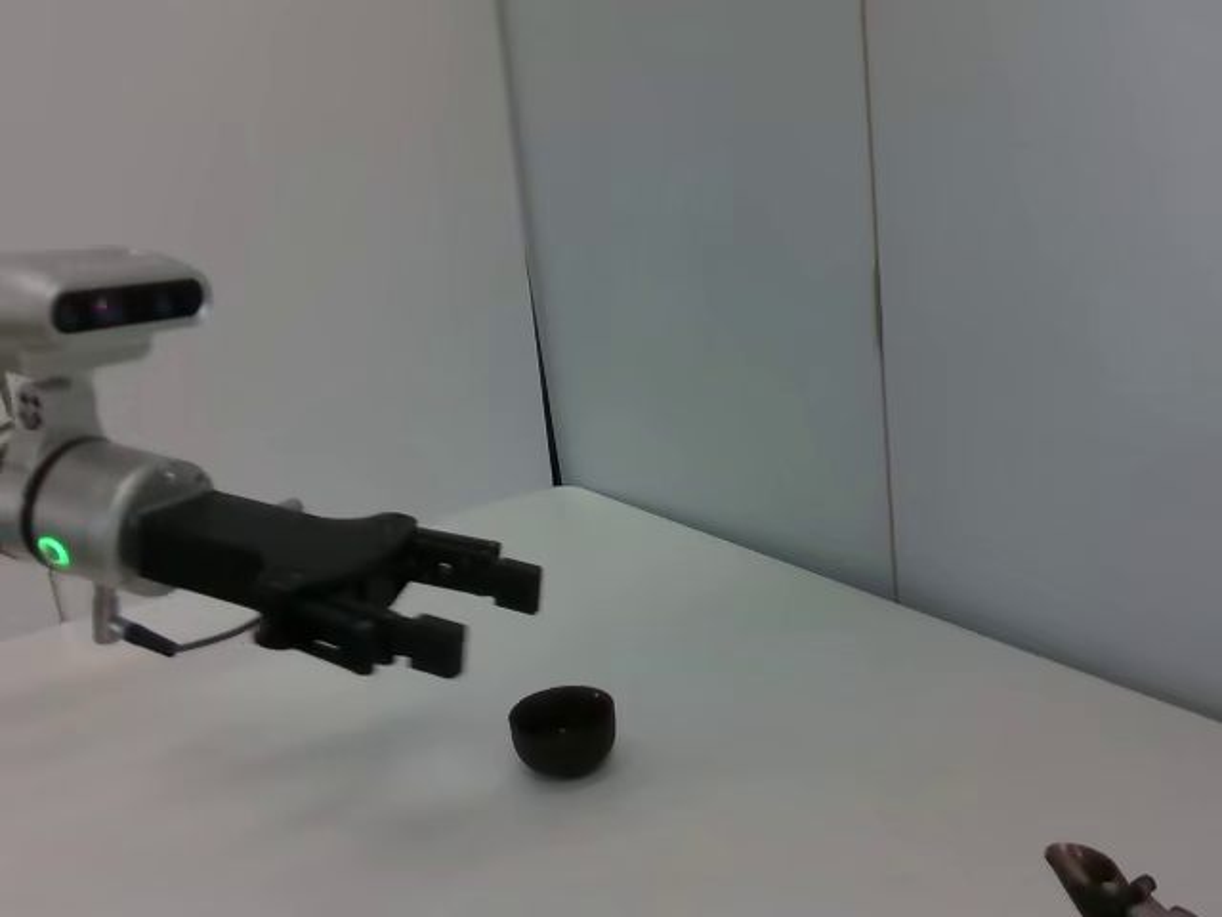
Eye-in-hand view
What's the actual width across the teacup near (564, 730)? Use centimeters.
4.9 centimeters.
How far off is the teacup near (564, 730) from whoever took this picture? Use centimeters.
54.9 centimeters.
